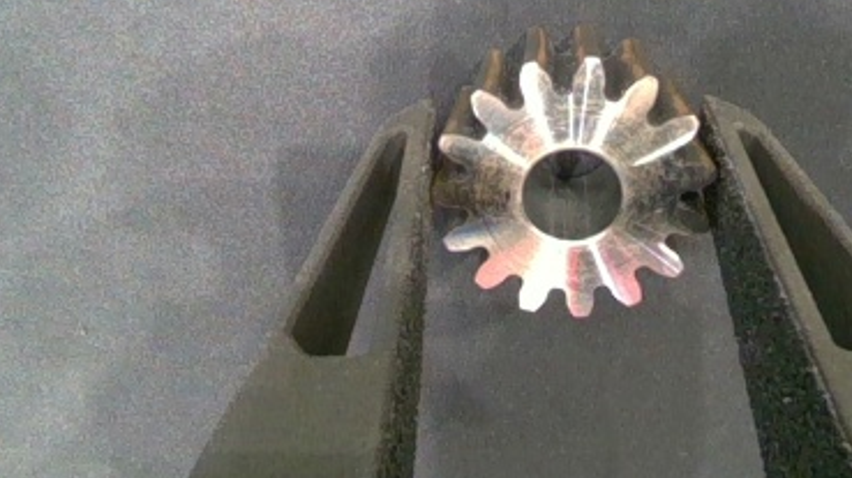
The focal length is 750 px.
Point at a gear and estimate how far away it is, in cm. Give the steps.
Location: (573, 148)
Opposite edges: (468, 190), (705, 173)
Size in the image = sqrt((705 - 468)^2 + (190 - 173)^2) = 238 px
True size: about 3.4 cm
Depth = focal length * true size / size in the image = 750 * 3.4 / 238 = 10.7 cm
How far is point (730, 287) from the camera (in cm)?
10.3
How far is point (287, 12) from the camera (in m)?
0.13
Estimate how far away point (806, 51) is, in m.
0.12
